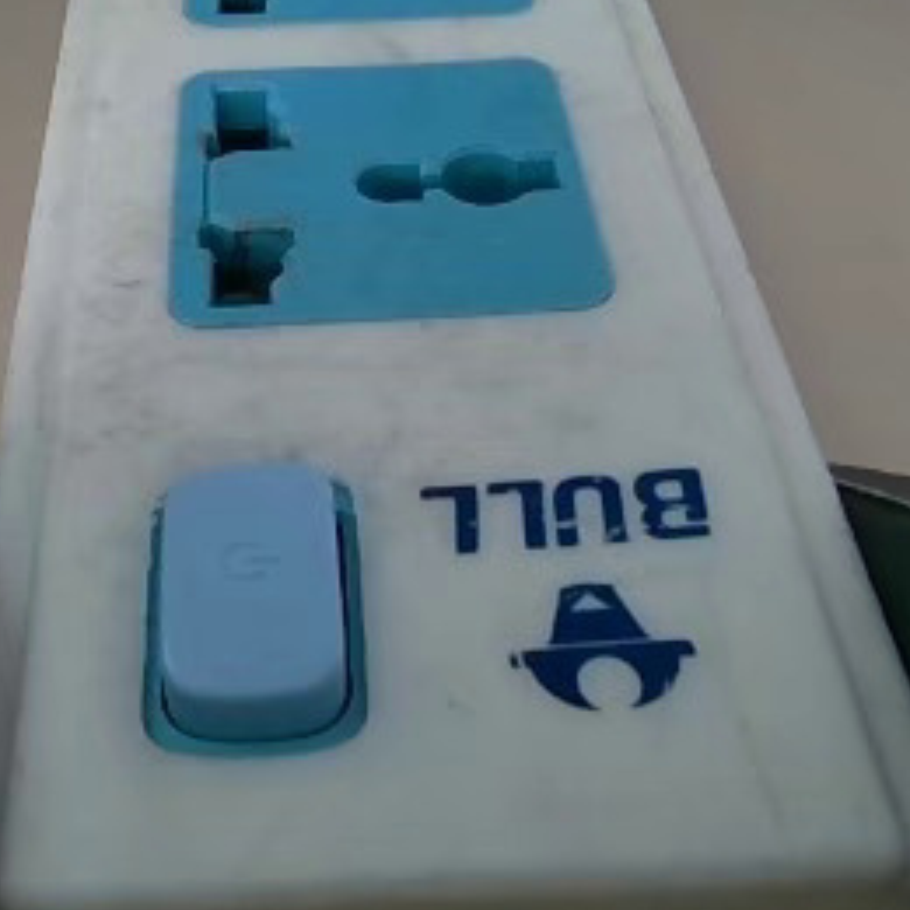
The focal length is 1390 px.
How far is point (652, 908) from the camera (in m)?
0.069
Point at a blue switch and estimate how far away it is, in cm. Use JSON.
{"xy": [257, 652], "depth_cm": 7.6}
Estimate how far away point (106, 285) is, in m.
0.101
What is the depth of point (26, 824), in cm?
7.1
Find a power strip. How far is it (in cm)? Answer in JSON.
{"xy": [442, 726], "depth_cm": 7.5}
